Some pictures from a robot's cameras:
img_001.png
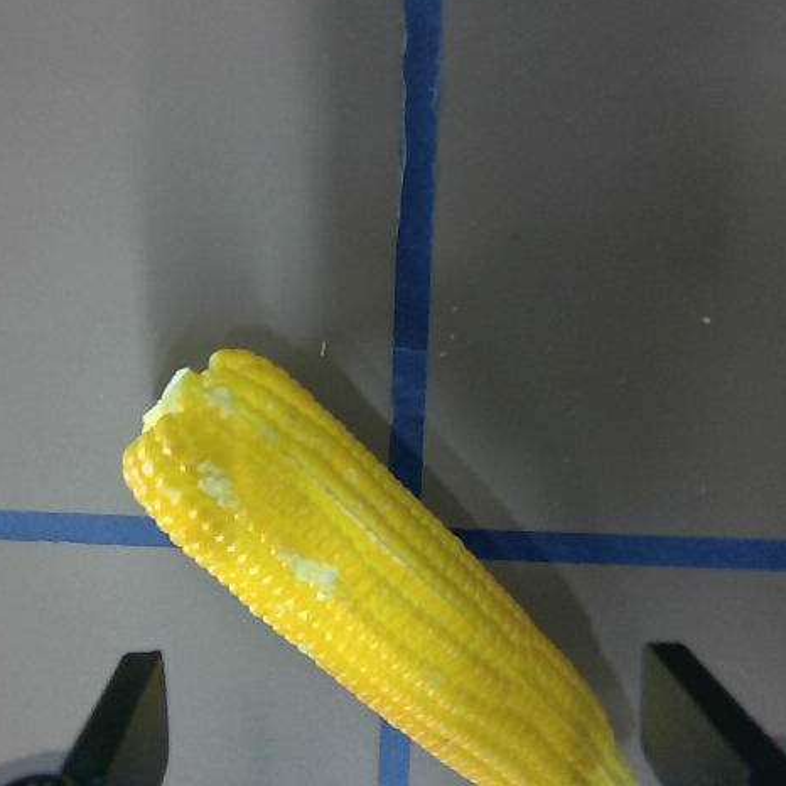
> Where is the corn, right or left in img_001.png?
left
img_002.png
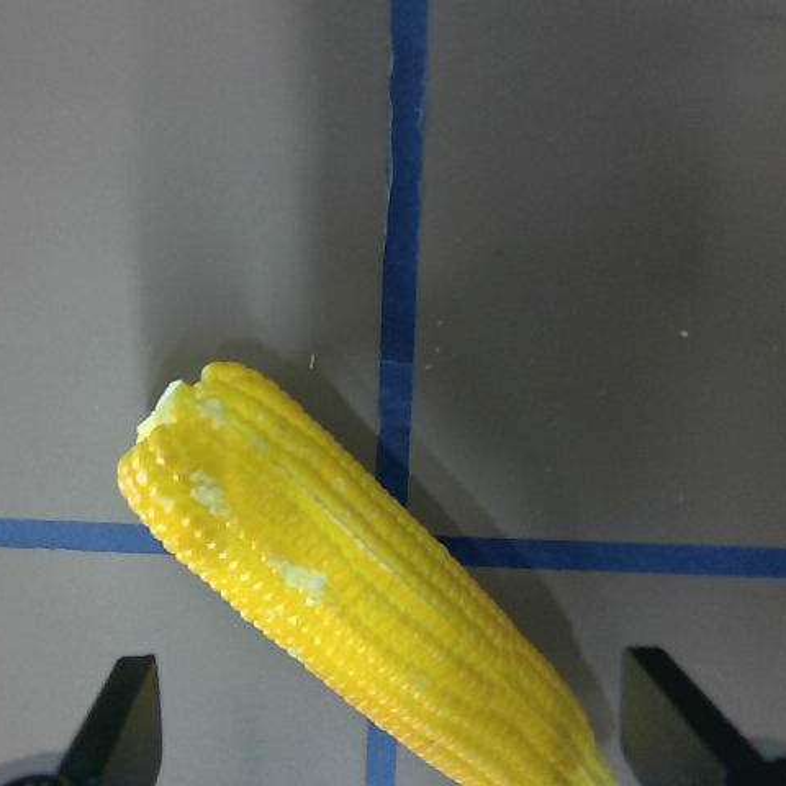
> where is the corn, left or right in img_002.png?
left
